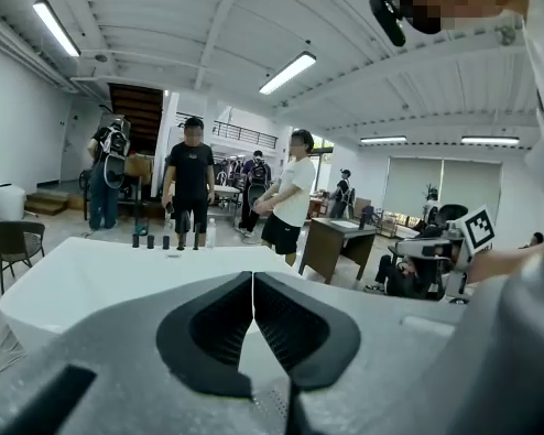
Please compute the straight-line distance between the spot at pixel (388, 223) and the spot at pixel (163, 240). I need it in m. 5.78 meters.
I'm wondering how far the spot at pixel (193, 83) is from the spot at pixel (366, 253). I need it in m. 4.11 meters.
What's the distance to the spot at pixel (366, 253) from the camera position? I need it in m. 2.04 meters.
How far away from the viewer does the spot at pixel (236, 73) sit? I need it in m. 2.16 meters.
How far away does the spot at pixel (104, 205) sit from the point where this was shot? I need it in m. 1.77 meters.
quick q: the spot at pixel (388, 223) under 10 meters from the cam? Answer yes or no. Yes.
